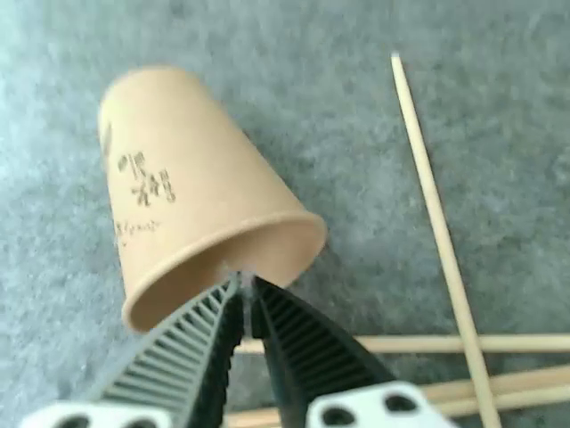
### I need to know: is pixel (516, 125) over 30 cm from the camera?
no

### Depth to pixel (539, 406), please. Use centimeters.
15.1 cm

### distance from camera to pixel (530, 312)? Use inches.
6.4 in

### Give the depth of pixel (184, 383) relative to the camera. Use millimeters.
82 mm

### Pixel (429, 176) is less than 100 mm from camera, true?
no

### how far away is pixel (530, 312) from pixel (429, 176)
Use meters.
0.067 m

